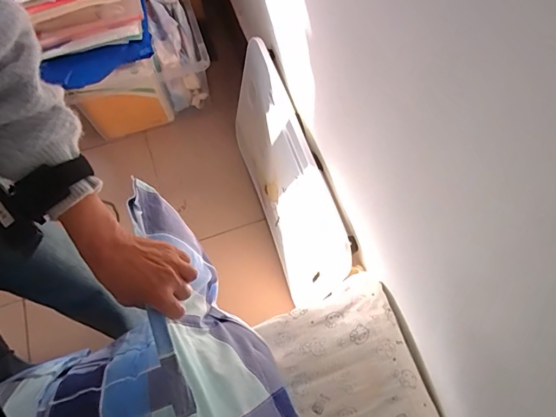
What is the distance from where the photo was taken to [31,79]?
35.9cm

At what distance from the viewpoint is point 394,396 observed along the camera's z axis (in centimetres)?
58.3

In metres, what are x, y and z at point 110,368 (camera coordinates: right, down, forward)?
(-0.242, 0.231, 0.612)

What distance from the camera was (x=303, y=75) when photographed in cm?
85.1

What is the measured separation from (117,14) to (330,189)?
60.6cm

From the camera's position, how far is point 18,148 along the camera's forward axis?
0.370 m

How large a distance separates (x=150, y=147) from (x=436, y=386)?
98.4cm

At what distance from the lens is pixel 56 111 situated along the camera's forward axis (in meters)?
0.395

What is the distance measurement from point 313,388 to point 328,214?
0.326 m

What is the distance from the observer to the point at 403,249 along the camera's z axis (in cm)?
67.0

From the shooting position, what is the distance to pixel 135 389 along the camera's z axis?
0.572 meters

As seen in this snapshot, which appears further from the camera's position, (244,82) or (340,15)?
(244,82)

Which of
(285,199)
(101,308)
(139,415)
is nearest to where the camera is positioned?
(139,415)

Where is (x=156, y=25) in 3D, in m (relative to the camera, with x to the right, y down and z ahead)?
(-0.311, -0.467, 1.080)

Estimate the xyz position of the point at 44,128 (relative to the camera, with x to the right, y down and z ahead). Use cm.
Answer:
(-20.6, -7.0, 37.4)

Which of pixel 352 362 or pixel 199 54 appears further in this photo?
pixel 199 54

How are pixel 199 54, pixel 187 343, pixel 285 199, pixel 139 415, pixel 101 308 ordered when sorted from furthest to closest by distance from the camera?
pixel 199 54 → pixel 285 199 → pixel 101 308 → pixel 139 415 → pixel 187 343

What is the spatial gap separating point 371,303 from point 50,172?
1.548ft

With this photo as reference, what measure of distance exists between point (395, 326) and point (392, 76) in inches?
14.26

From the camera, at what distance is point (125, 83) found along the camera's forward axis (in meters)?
1.092

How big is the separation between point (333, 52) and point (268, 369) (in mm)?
448

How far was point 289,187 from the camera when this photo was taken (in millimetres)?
928

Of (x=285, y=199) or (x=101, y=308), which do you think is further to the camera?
(x=285, y=199)
